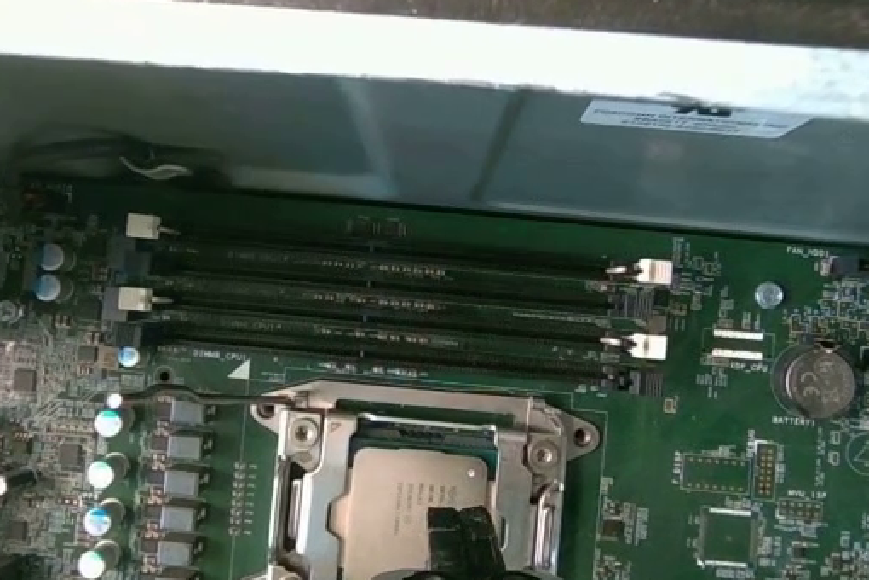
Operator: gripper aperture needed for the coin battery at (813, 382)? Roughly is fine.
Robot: 2 cm
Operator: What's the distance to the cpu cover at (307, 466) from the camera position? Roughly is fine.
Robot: 20 cm
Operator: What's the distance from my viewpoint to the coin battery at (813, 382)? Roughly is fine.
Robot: 19 cm
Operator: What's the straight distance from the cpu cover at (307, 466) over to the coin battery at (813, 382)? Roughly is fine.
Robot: 15 cm
